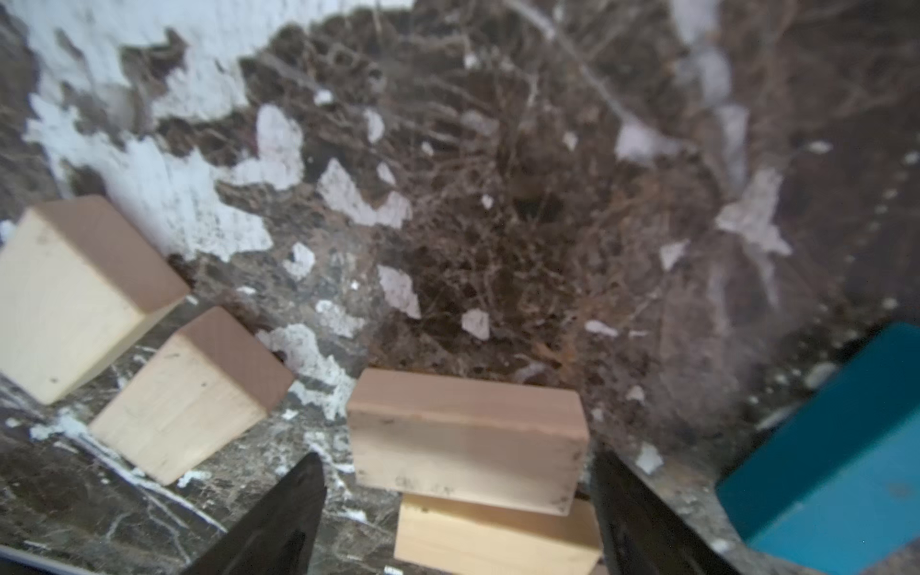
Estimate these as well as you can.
To center the tan block at pixel (469, 432) on the tool axis, the gripper moves 0 centimeters to the right and 2 centimeters up.
From the lens, the tan block at pixel (469, 432) is about 8 centimeters away.
